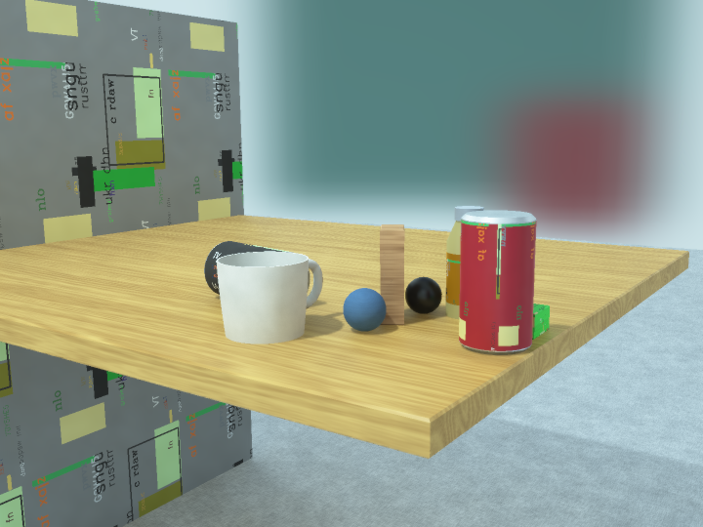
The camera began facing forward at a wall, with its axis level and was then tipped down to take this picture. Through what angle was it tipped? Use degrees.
10°
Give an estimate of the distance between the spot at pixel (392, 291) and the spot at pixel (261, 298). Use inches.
5.6 in
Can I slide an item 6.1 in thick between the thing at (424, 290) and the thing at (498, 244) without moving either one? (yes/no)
no
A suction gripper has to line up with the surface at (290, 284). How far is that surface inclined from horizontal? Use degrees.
86°
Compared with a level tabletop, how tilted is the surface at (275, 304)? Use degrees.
85°
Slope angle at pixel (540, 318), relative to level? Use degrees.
89°
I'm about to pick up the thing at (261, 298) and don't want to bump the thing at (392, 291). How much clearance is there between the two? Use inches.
2.4 in
